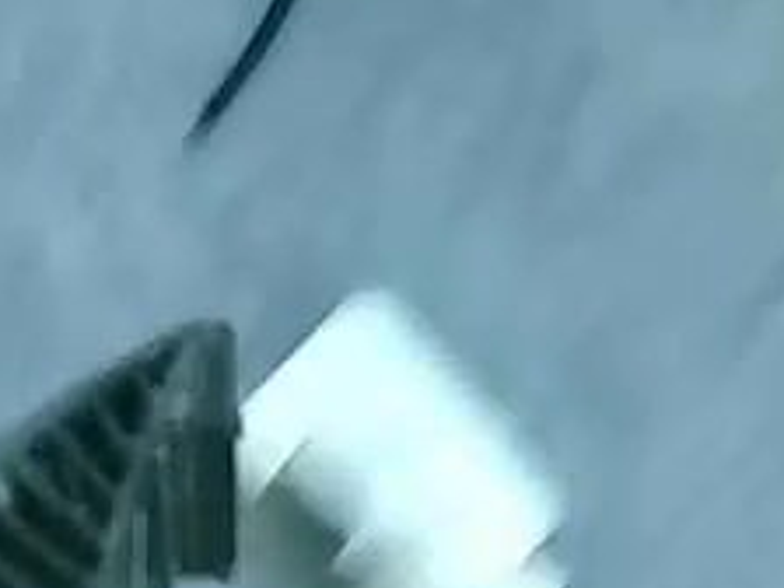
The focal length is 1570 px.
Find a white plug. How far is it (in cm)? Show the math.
Location: (393, 481)
Edge pixels: (333, 558), (497, 406)
Span in pixels = √((497 - 333)² + (558 - 406)²) = 224 px
Actual span ≈ 3.7 cm
Depth = focal length × actual span / span in pixels = 1570 × 3.7 / 224 = 25.9 cm
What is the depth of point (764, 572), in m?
0.242
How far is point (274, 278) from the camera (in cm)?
26.6
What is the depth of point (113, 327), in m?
0.272
